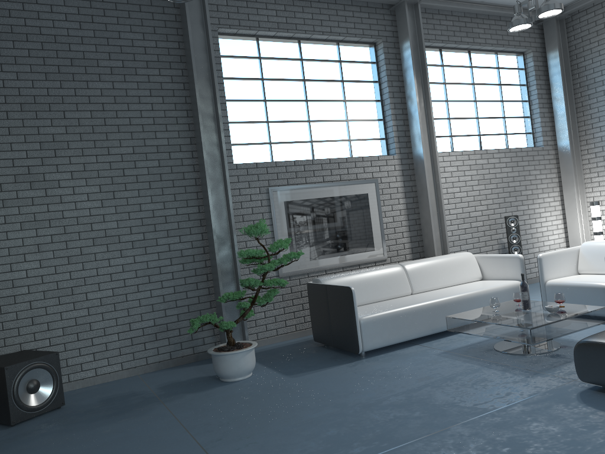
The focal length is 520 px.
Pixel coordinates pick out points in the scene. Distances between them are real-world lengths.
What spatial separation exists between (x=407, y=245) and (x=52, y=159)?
4191 millimetres

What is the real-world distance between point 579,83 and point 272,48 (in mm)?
4830

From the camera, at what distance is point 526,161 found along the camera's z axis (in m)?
7.78

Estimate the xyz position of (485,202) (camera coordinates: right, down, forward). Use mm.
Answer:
(2577, -344, 7359)

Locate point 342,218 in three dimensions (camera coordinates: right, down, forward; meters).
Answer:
(0.48, -0.10, 6.25)

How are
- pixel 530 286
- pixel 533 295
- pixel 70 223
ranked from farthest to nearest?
pixel 530 286
pixel 533 295
pixel 70 223

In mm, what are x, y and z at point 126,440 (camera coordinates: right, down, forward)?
(-1154, 1393, 3427)

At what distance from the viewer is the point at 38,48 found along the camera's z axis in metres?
4.87

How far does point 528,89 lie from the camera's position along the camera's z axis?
26.6 ft

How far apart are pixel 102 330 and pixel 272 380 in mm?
1799

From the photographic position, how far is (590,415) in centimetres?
295

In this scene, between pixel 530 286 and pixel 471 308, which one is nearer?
pixel 471 308

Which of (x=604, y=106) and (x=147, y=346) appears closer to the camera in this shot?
(x=147, y=346)

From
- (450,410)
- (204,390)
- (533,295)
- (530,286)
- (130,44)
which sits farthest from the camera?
(530,286)

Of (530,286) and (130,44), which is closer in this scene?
(130,44)

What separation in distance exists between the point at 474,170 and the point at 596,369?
14.6 feet

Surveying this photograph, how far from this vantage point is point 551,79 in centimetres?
793

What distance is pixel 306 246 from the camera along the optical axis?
602 cm

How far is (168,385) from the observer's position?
460 cm

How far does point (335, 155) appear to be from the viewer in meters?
6.51

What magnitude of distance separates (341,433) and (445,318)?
7.71 ft

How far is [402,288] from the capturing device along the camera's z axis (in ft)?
18.4

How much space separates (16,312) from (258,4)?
4062 mm
